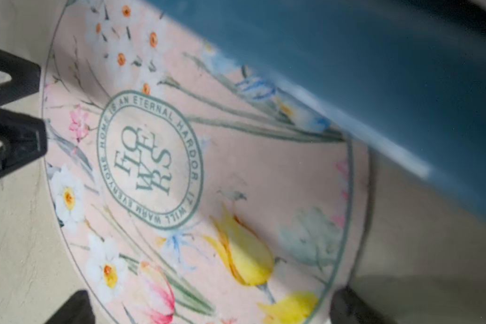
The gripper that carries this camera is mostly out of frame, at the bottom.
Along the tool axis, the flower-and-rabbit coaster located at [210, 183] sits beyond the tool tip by 4.1 cm.
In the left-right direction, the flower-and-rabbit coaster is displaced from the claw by 0.2 cm left.
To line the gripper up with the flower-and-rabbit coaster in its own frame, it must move 1.6 cm up.
